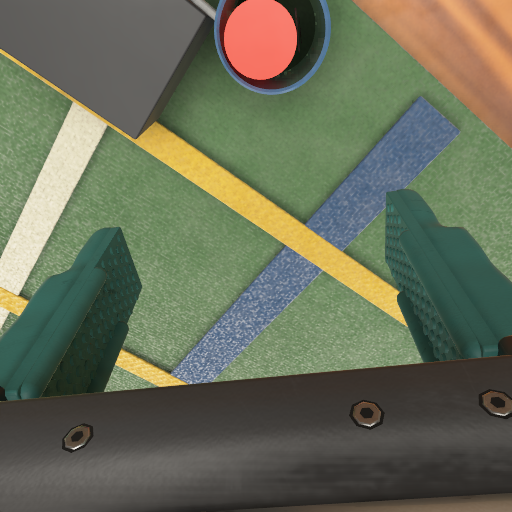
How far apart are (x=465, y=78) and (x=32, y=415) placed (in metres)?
0.479

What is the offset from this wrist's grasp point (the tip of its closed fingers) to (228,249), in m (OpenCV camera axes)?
(-0.034, -0.003, 0.365)

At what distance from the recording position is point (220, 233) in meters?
0.507

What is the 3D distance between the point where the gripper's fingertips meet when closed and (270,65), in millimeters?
226

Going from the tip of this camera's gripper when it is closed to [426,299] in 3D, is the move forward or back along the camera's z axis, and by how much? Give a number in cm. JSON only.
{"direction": "back", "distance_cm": 4.3}

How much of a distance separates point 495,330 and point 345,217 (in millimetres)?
409

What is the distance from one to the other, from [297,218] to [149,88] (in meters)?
0.222

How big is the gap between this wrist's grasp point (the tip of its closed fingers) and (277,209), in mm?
330

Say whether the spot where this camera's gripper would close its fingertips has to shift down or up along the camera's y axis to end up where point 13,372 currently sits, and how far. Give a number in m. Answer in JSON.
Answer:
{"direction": "down", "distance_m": 0.031}

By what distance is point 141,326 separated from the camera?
591mm

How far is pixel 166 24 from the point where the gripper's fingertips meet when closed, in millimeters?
253

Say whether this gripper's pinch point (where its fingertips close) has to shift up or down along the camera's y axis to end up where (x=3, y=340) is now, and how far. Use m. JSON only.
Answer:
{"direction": "down", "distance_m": 0.026}

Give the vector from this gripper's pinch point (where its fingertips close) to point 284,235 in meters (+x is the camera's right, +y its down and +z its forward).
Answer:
(0.035, -0.020, 0.343)

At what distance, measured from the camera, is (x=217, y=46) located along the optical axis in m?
0.326

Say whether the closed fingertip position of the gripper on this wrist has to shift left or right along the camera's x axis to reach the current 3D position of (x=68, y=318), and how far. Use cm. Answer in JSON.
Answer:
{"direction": "left", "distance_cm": 4.8}

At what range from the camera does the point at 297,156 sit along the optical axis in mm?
453

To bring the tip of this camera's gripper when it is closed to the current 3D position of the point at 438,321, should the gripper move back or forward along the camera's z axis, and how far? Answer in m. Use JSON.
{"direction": "back", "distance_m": 0.051}

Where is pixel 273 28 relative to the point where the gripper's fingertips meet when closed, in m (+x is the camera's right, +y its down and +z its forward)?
(0.014, -0.167, 0.160)

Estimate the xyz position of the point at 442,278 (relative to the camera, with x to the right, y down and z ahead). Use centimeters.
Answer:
(4.4, 0.5, 9.8)

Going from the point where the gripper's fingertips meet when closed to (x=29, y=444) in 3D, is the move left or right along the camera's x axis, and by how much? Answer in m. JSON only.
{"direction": "left", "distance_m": 0.034}
